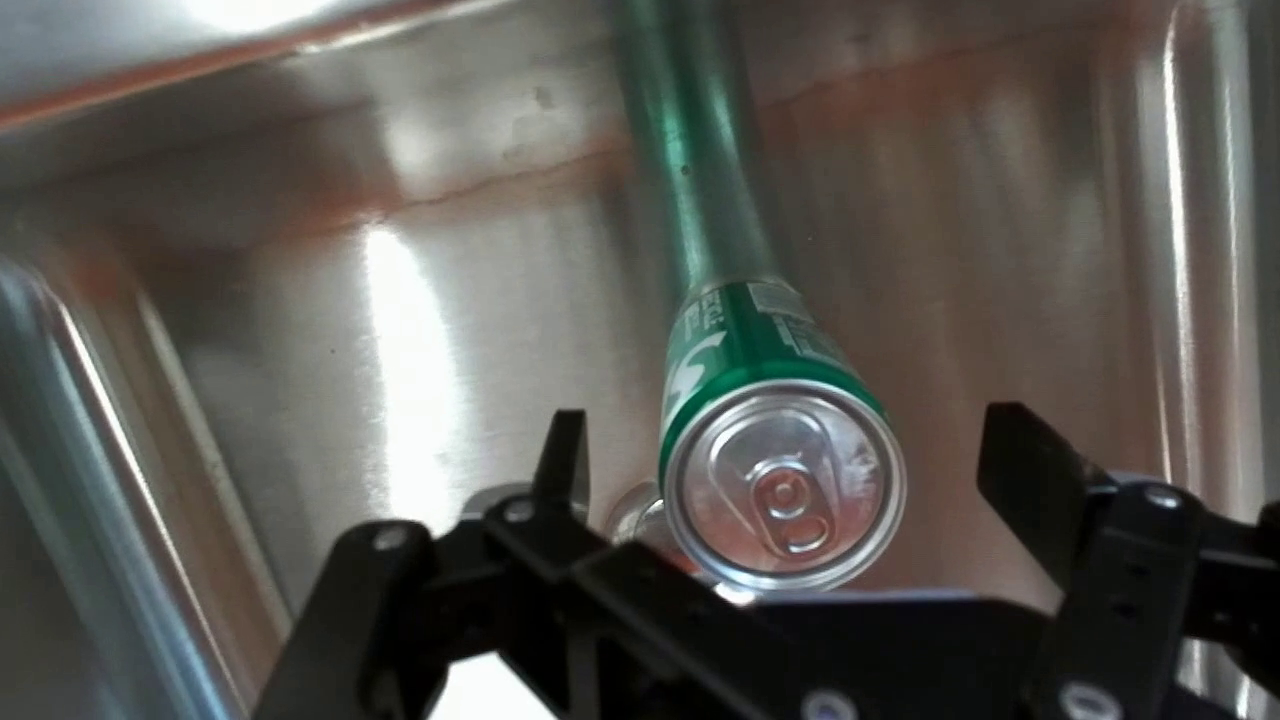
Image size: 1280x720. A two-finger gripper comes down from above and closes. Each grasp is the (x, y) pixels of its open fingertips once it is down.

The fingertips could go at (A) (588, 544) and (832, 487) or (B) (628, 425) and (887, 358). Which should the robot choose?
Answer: B

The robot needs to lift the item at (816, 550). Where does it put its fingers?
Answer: [[625, 466], [913, 392]]

